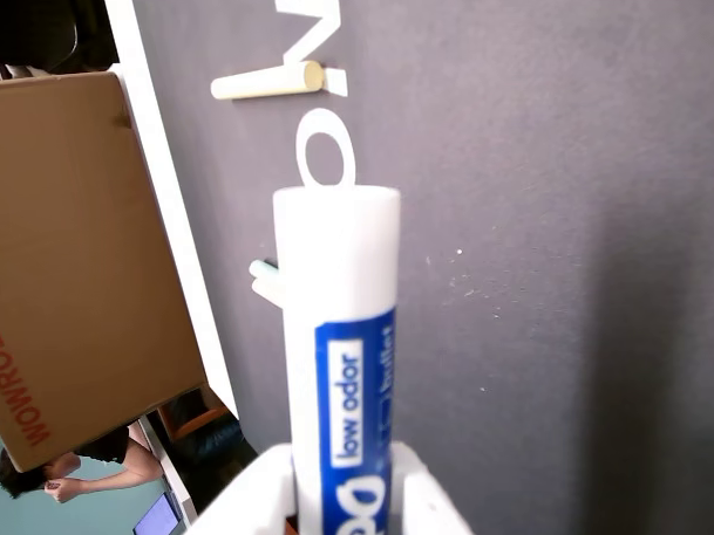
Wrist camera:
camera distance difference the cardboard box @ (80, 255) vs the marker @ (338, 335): 15 inches.
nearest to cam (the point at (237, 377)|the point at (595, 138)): The point at (595, 138).
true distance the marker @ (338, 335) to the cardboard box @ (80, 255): 19 inches.
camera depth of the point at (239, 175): 9 inches.
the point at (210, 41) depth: 8 inches.
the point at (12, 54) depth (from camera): 48 inches.
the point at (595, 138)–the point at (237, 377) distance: 13 inches.
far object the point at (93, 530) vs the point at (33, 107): The point at (93, 530).
